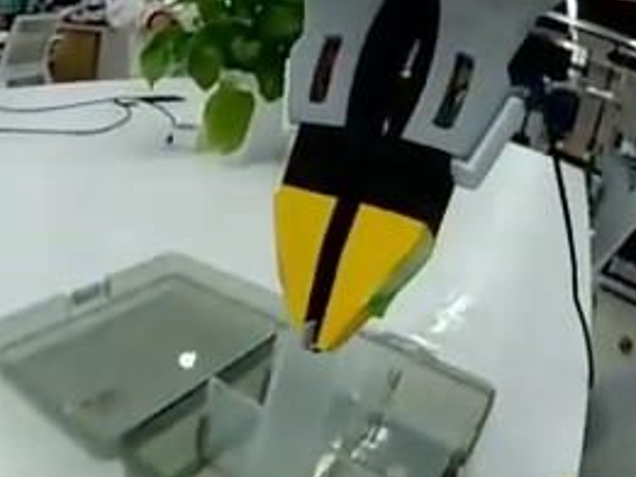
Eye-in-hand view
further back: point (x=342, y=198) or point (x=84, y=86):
Point (x=84, y=86).
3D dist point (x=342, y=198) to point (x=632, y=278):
3262 mm.
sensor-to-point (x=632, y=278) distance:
2757 mm.
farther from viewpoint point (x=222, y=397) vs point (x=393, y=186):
Point (x=222, y=397).
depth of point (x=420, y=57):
161 mm.
